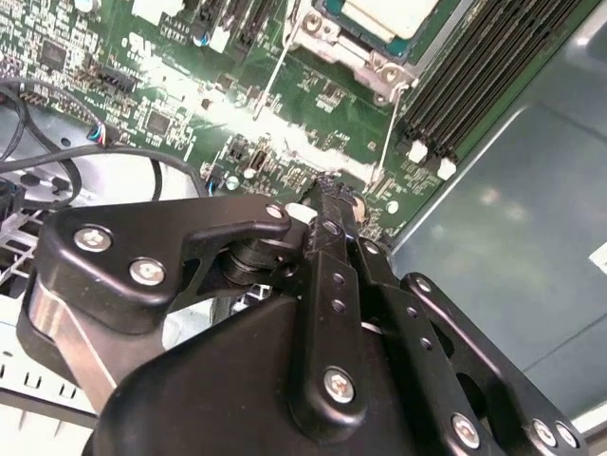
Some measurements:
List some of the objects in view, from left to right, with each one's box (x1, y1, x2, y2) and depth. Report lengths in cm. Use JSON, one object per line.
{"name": "green motherboard", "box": [0, 0, 490, 238], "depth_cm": 19.9}
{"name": "black cable", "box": [0, 86, 27, 161], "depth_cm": 19.6}
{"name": "black cable", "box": [25, 106, 83, 210], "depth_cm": 21.2}
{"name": "black cable", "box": [150, 160, 163, 201], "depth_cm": 22.8}

